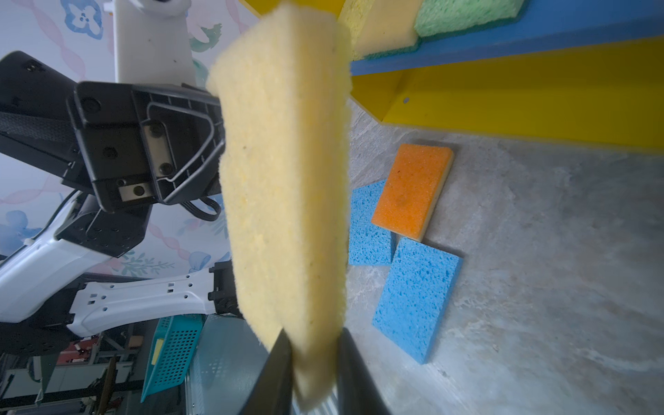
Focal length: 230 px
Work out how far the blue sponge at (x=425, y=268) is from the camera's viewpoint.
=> Approximately 0.278 m.
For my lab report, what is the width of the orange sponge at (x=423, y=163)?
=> The orange sponge at (x=423, y=163): about 0.069 m.
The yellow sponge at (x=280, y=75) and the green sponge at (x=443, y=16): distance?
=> Estimated: 0.186 m.
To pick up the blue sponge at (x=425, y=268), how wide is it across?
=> Probably around 0.073 m.
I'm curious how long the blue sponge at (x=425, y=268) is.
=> Estimated 0.118 m.
